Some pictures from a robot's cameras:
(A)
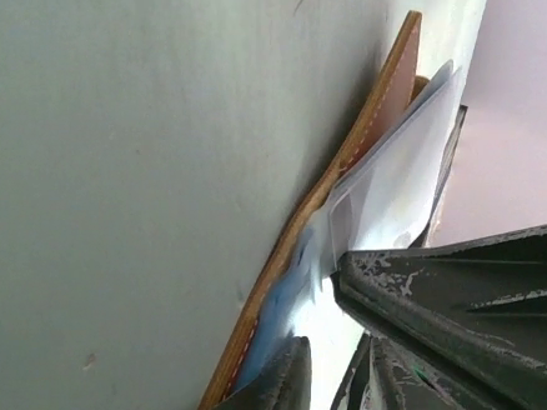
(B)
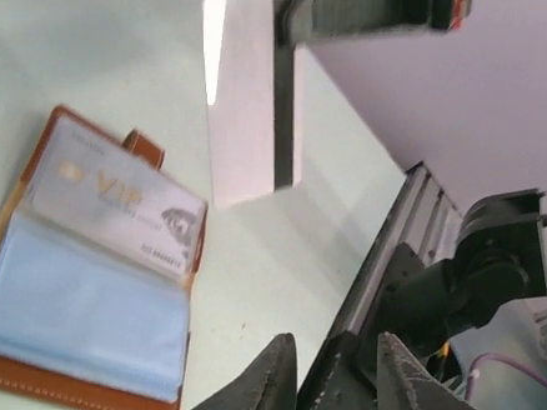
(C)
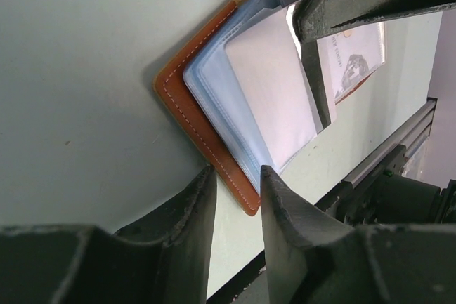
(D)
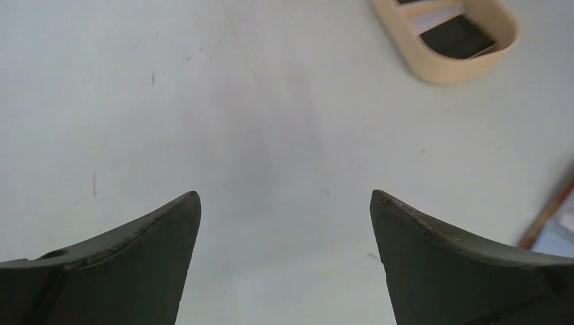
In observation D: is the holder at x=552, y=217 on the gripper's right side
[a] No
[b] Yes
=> b
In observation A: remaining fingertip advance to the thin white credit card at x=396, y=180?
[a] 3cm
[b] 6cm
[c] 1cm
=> b
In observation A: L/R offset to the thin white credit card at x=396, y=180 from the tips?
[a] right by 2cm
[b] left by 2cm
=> a
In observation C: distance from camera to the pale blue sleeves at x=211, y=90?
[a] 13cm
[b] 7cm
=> a
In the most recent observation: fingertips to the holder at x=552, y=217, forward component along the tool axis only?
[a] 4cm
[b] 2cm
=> a
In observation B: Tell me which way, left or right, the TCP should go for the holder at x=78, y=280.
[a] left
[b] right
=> a
